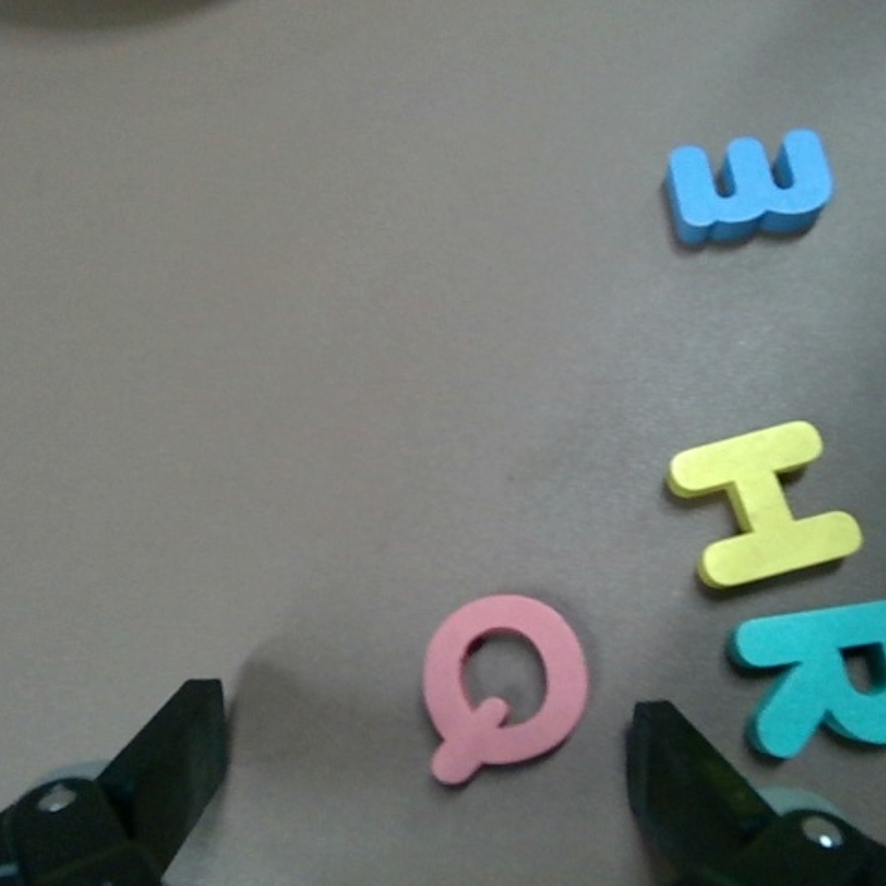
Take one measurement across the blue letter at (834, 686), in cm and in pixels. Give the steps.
Physical span ≈ 2.2 cm
Endpoints: (823, 609), (841, 733)
Span in pixels = sqrt((841 - 823)^2 + (733 - 609)^2) = 125 px
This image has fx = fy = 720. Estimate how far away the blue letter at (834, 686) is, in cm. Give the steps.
Depth = focal length * physical span / span in pixels = 720 * 2.2 / 125 = 12.7 cm
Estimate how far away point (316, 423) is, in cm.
17.1
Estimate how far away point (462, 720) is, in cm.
13.9
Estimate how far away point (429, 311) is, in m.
0.177
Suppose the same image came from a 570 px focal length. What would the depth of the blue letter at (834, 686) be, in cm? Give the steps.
Depth = focal length * physical span / span in pixels = 570 * 2.2 / 125 = 10.0 cm
